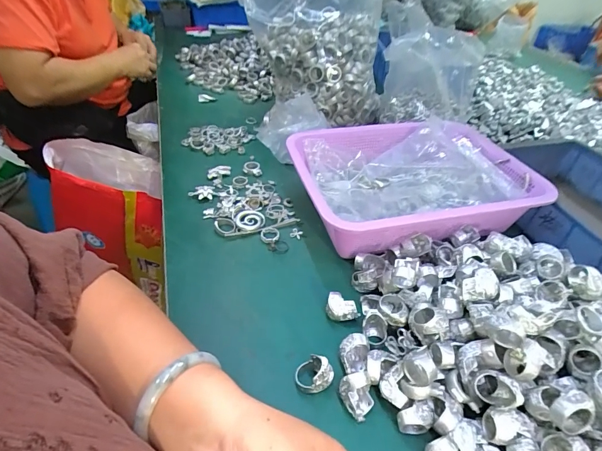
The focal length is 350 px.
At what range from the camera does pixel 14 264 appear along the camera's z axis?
22.2 centimetres

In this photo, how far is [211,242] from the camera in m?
0.448

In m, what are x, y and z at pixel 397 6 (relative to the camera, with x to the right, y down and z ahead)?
(0.192, -0.434, 0.700)

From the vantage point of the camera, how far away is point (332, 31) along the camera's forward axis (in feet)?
1.900

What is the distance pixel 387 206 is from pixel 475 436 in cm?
25.2

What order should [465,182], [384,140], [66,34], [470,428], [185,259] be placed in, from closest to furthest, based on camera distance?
[470,428] < [185,259] < [465,182] < [384,140] < [66,34]

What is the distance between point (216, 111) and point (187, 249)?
1.368 ft

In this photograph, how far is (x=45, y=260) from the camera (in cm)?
23.6

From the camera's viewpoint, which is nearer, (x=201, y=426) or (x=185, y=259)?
(x=201, y=426)

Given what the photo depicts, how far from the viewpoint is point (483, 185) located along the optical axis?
481 mm

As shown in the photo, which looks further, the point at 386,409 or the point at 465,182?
the point at 465,182

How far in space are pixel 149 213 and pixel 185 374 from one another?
50.2 centimetres

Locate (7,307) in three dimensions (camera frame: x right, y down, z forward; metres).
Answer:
(-0.148, 0.041, 0.177)

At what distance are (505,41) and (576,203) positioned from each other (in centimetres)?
77.8

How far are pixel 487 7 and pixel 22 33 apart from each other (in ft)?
4.917

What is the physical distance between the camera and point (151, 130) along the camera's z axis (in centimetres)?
94.0

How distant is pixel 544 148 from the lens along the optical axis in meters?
0.548

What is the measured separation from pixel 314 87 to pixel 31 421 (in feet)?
1.836

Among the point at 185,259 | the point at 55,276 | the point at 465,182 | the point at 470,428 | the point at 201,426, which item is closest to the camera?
the point at 201,426

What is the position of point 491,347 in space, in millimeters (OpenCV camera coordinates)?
(156, 100, 288)

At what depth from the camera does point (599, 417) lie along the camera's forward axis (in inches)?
10.23

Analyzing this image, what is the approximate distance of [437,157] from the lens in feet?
1.621

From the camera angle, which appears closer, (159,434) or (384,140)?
(159,434)
